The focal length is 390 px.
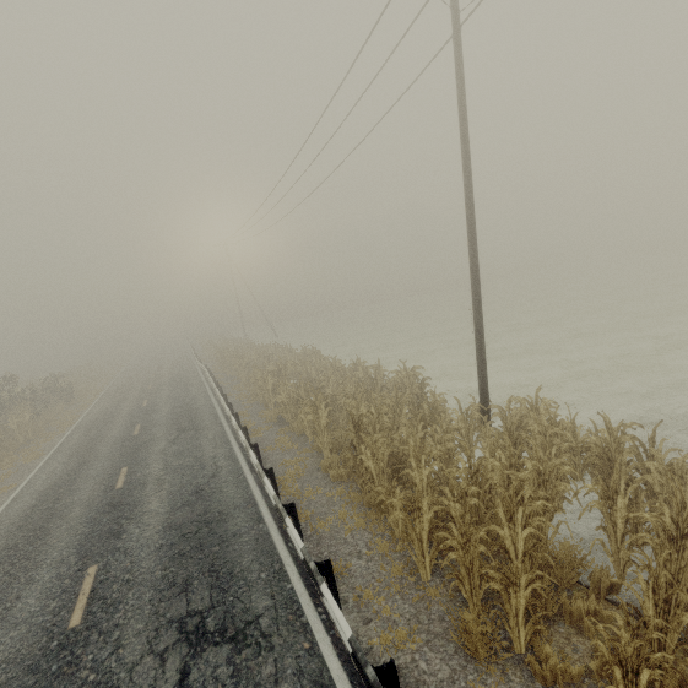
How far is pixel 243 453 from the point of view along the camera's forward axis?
527 inches

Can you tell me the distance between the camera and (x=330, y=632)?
5.87 meters

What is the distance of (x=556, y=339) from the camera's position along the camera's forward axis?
2327cm

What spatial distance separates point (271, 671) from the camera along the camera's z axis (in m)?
5.35

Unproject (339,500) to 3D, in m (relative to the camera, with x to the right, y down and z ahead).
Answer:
(-0.12, 3.82, 9.54)

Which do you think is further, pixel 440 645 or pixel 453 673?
pixel 440 645

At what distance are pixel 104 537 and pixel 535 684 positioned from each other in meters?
9.33

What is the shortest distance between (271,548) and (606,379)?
45.8 feet

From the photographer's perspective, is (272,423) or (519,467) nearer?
(519,467)

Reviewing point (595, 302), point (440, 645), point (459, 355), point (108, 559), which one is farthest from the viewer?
point (595, 302)

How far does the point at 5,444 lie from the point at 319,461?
17.9m

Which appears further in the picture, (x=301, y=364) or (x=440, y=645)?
(x=301, y=364)

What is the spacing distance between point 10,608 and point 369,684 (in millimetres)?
7576

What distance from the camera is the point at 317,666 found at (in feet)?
17.5

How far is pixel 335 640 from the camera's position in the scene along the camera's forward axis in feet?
18.8

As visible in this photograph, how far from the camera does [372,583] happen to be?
680 centimetres

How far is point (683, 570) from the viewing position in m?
4.81

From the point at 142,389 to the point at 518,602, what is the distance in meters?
28.9

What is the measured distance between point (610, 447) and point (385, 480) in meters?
4.79

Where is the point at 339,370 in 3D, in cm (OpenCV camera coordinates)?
(-24, 130, 1868)

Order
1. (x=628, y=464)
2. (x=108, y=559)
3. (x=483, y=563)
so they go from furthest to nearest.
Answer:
(x=108, y=559) > (x=628, y=464) > (x=483, y=563)

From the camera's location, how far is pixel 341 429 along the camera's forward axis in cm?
1239
